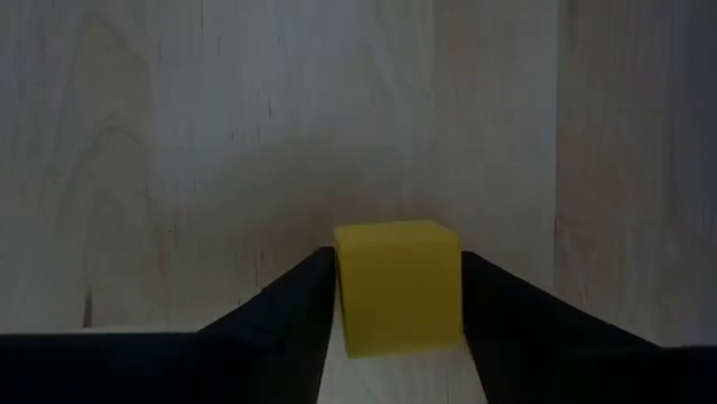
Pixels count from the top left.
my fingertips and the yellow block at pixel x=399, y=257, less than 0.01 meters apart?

no

